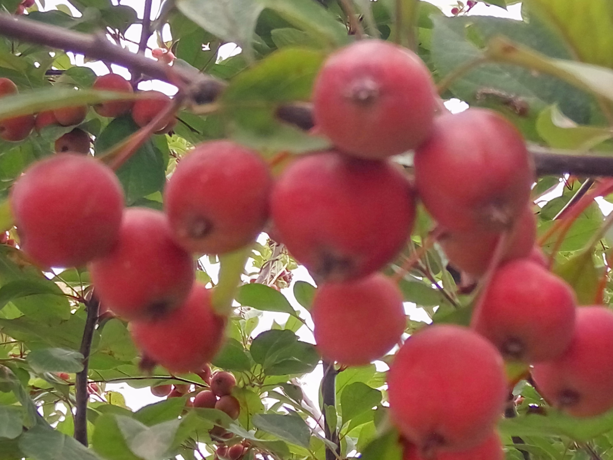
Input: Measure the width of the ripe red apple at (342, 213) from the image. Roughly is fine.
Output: Around 3 centimeters.
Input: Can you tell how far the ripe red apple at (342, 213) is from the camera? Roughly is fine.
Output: Around 19 centimeters.
